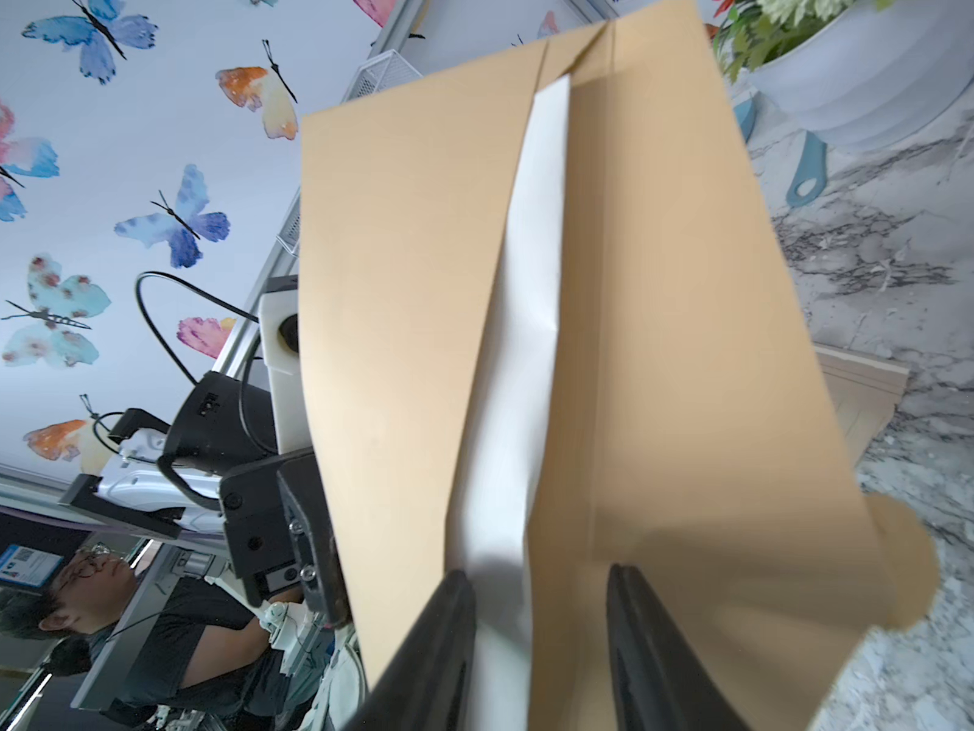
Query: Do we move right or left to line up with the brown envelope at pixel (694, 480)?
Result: right
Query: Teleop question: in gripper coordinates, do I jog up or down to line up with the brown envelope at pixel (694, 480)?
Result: up
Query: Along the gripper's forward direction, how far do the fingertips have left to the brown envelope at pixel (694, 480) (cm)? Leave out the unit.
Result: 0.5
